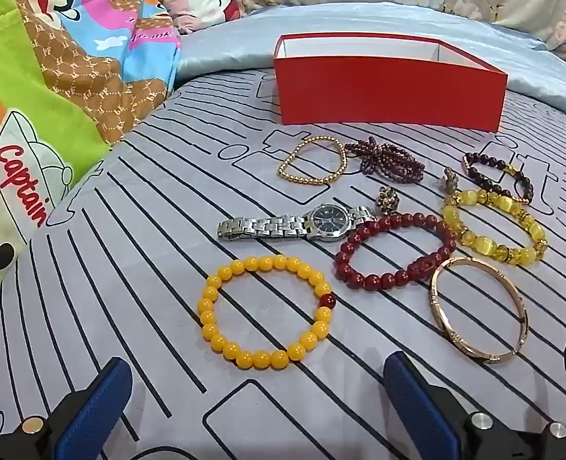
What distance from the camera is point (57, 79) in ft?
0.998

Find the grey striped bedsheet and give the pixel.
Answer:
(152, 240)

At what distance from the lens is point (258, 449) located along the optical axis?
9.7 centimetres

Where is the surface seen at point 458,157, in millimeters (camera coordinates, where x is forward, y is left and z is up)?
(231, -147, 64)

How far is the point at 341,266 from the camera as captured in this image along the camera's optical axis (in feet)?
0.509

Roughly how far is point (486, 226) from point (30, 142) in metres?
0.371

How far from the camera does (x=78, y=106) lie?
0.326 m

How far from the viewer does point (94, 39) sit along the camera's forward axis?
1.375 feet

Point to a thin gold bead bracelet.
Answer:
(313, 160)

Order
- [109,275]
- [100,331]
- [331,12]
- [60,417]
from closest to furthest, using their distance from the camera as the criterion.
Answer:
[60,417] < [100,331] < [109,275] < [331,12]

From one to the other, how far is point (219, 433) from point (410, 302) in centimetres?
10.4

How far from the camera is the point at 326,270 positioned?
6.32 inches

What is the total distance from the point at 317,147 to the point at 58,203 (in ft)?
0.792

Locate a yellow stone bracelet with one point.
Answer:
(494,227)

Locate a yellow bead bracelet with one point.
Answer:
(265,313)

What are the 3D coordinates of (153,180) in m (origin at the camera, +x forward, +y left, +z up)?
(0.240, 0.104, 0.042)

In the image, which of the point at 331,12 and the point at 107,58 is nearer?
the point at 107,58

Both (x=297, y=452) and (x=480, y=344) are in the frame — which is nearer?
(x=297, y=452)

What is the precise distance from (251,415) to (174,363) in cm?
4.4

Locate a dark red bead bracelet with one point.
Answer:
(396, 253)

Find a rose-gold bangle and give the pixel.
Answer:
(479, 309)

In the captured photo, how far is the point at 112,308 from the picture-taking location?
151 millimetres

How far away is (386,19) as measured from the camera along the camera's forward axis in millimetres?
768
